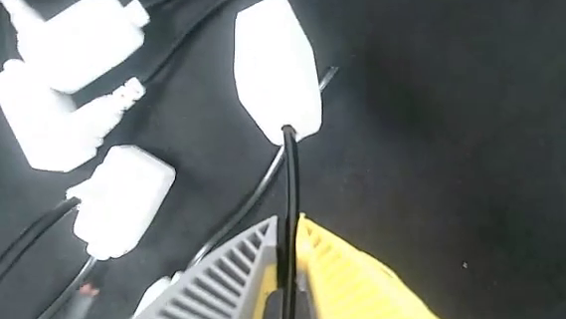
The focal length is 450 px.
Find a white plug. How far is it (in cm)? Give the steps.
Location: (122, 196)
Edges: (86, 244), (142, 151)
Size in pixels = √((142 - 86)² + (244 - 151)²) = 109 px
True size ≈ 5.2 cm
Depth = focal length × true size / size in pixels = 450 × 5.2 / 109 = 21.5 cm
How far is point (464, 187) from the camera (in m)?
0.218
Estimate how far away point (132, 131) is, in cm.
22.6
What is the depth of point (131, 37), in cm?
20.6
